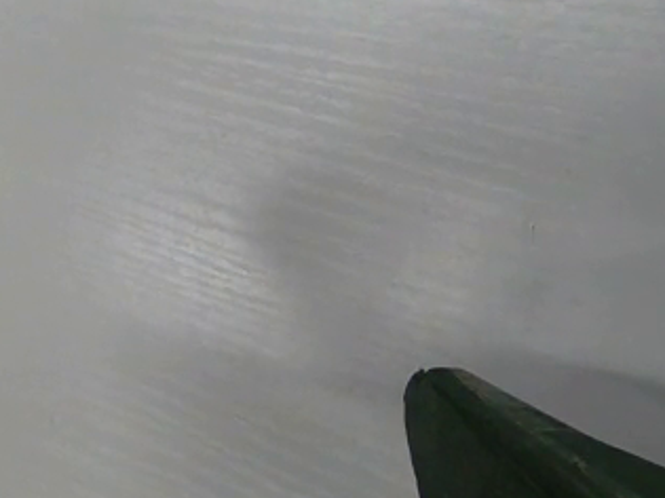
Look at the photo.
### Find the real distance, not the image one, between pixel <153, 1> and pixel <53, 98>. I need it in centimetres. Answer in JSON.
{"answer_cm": 3.4}

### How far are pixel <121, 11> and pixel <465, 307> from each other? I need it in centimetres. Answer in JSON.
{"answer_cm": 9.9}

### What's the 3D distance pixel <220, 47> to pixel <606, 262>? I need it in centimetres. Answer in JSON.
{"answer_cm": 8.8}

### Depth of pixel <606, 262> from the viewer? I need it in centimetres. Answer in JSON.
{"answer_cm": 18.0}

